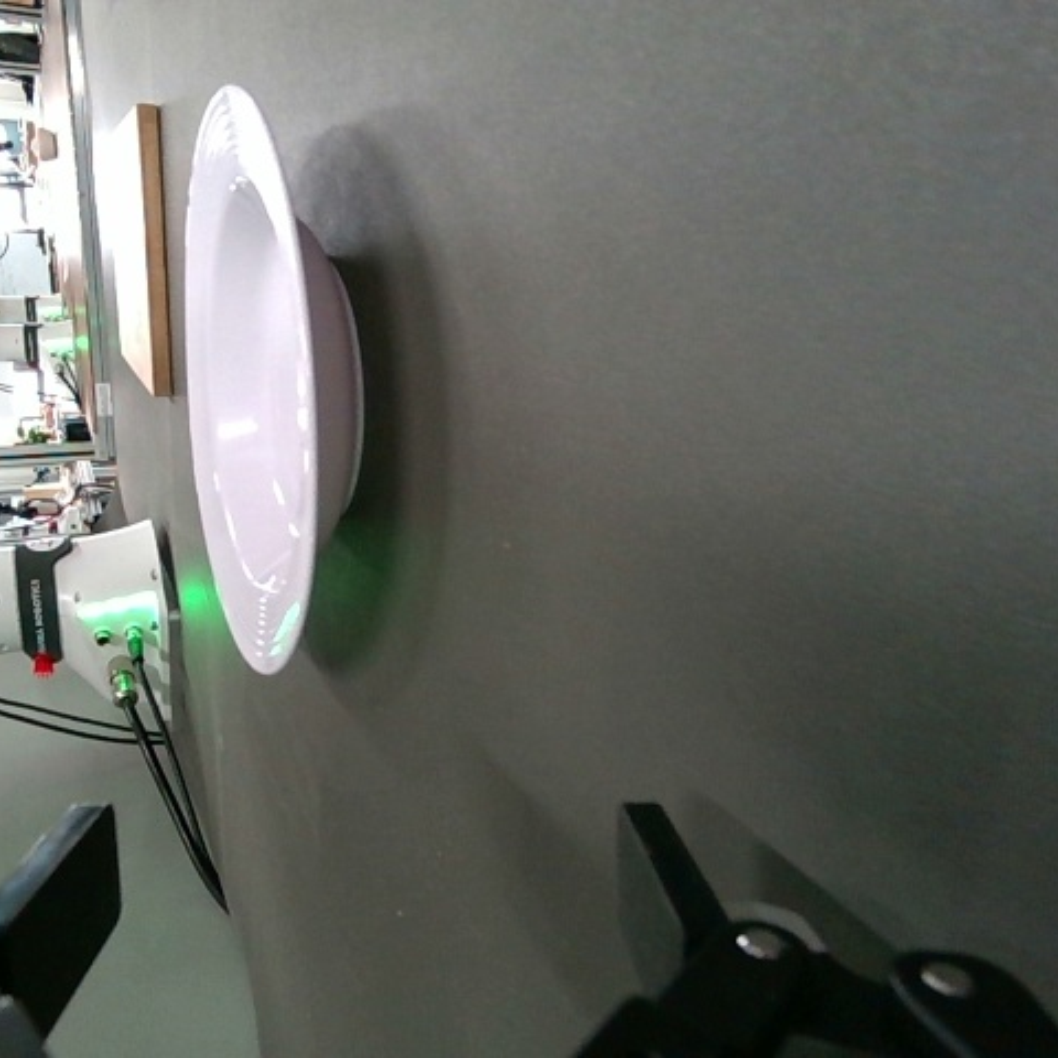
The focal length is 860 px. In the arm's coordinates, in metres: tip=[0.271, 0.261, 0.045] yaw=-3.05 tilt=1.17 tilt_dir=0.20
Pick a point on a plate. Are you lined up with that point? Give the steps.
Plate: pixel (272, 336)
Where the gripper would land if it went straight down: (596, 780)
Offset right in the image ~ -0.229 m
Offset up in the image ~ 0.097 m
Image right, in the arm's axes = (cos(yaw), sin(yaw)) = (cos(-3.05), sin(-3.05)) = (-0.996, -0.091)
Image up, in the arm's axes = (-sin(yaw), cos(yaw)) = (0.091, -0.996)
Move = offset right * image right + offset up * image up = -0.229 * (-0.996, -0.091) + 0.097 * (0.091, -0.996) = (0.237, -0.076) m
Target = tip + move = (0.271, 0.261) + (0.237, -0.076) = (0.508, 0.185) m
Distance to move = sqrt(0.237**2 + (-0.076)**2) = 0.249 m
Lined up (within 0.02 m)? 0.249 >= 0.02, so no
